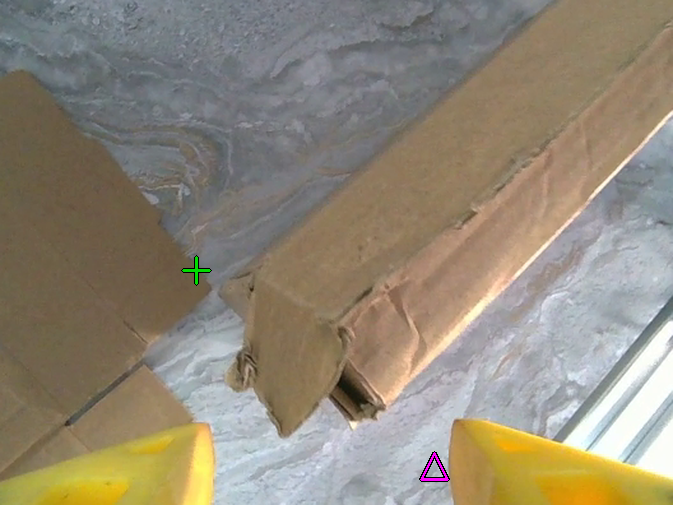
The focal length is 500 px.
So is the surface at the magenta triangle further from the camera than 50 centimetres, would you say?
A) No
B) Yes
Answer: A)
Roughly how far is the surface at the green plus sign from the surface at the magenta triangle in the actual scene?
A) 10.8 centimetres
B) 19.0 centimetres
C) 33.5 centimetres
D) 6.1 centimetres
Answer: B)
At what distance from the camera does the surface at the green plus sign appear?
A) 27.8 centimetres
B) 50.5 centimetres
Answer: A)
